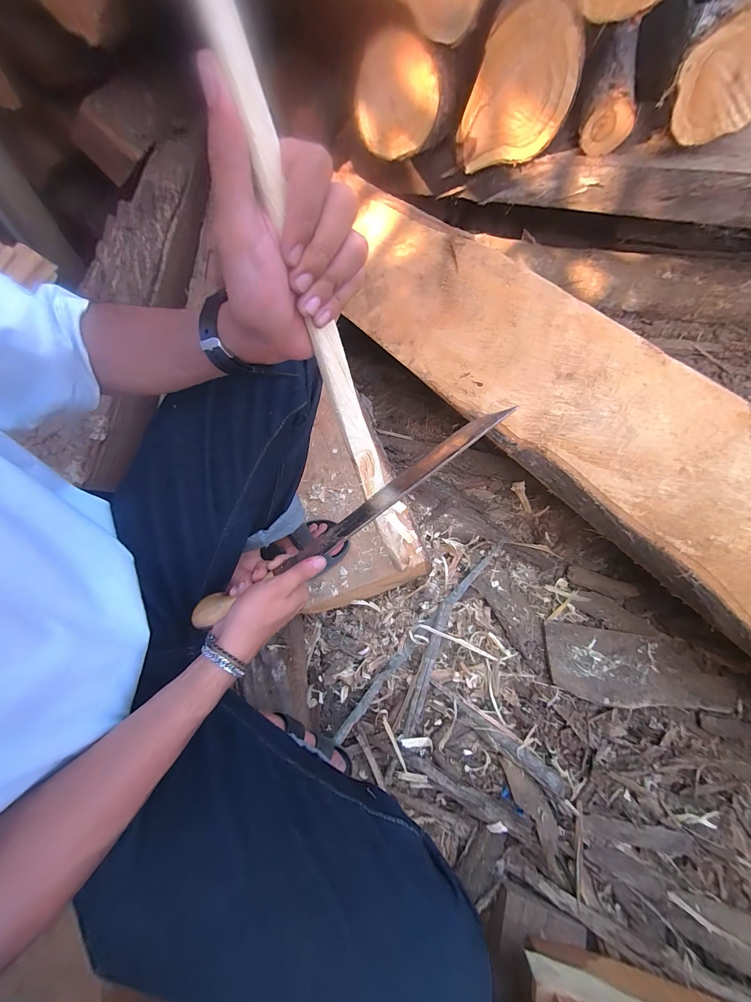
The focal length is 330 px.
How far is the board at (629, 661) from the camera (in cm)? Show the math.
Endpoints: (547, 657), (738, 686)
Actual size: about 39.6 cm
Size in the image = sqrt((738 - 547)^2 + (686 - 657)^2) = 193 px
Depth = focal length * actual size / size in the image = 330 * 39.6 / 193 = 67.7 cm
